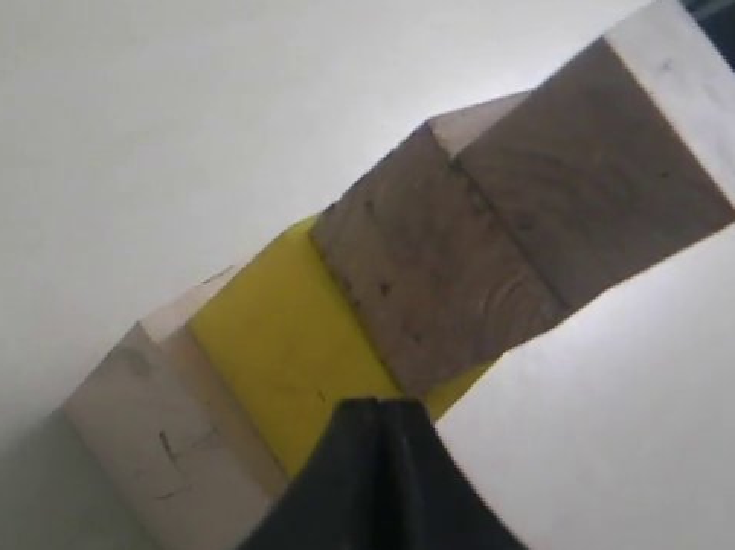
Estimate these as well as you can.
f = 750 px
The spot at pixel (435, 233) lies at roughly 6.1 inches from the camera.
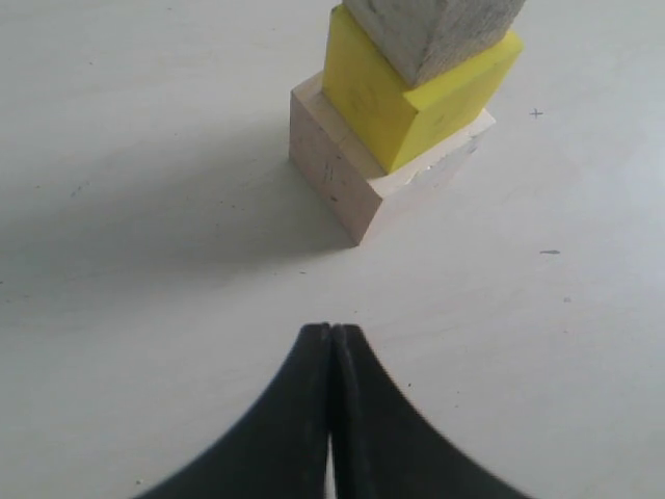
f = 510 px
The spot at pixel (487, 286) lies at roughly 12.8 inches from the camera.
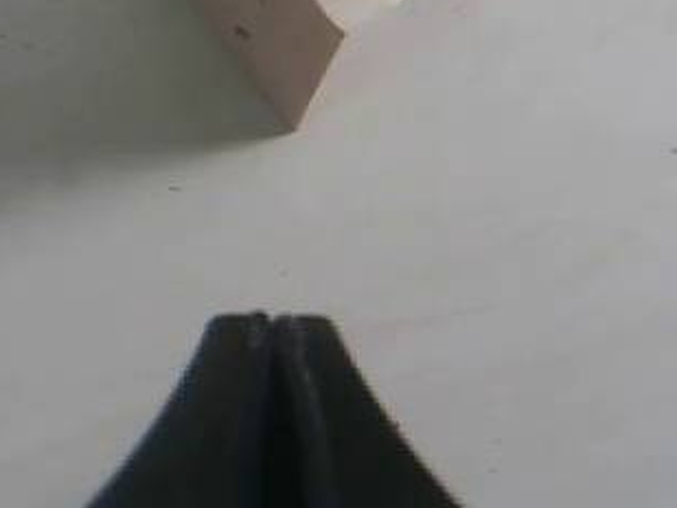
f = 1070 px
The spot at pixel (171, 458) lies at roughly 3.4 inches from the camera.
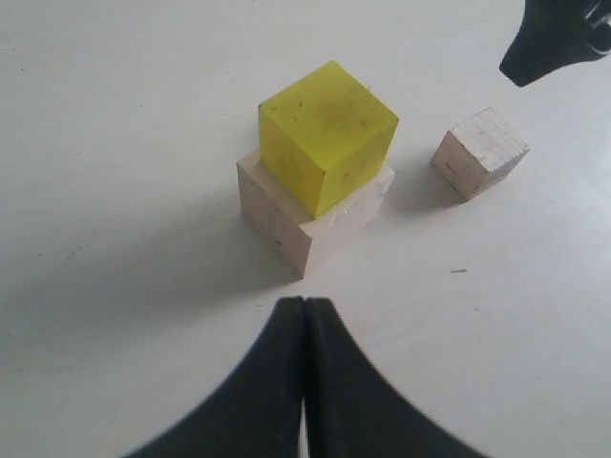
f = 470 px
The spot at pixel (602, 185) lies at roughly 17.0 inches from the camera.
